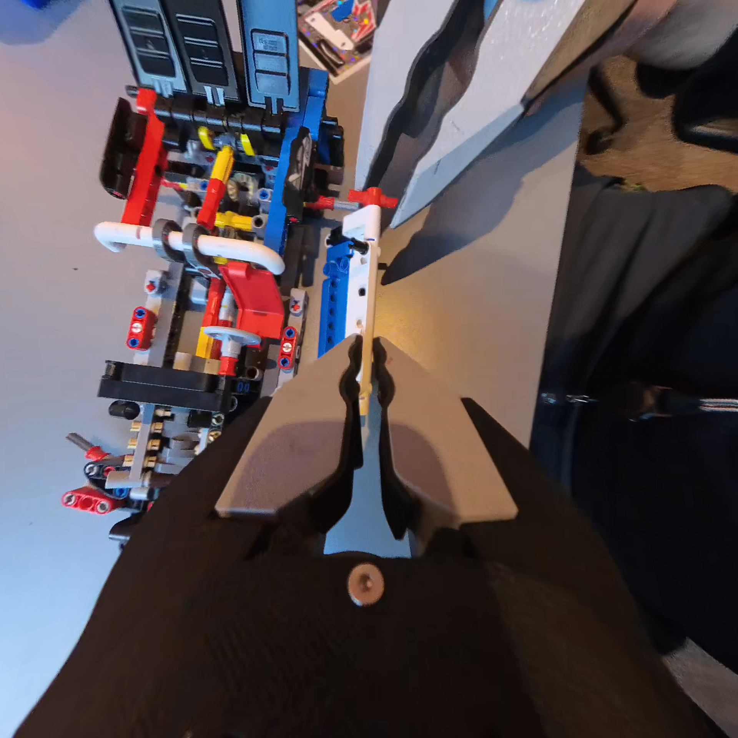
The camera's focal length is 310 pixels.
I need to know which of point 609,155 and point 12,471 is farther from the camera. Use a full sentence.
Of point 609,155 and point 12,471, the one with the larger depth is point 609,155.

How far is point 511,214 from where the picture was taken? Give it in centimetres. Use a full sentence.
Point 511,214 sits 20.3cm from the camera.

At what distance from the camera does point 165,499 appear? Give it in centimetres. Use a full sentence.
The z-distance from the camera to point 165,499 is 6.7cm.

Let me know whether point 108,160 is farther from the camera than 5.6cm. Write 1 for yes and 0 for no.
1

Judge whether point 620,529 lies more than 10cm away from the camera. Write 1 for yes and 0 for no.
1

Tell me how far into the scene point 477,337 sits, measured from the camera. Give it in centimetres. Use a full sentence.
The distance between the camera and point 477,337 comes out to 19.2cm.

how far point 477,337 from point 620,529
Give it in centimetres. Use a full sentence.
In the real scene, point 477,337 and point 620,529 are separated by 17.1cm, point to point.

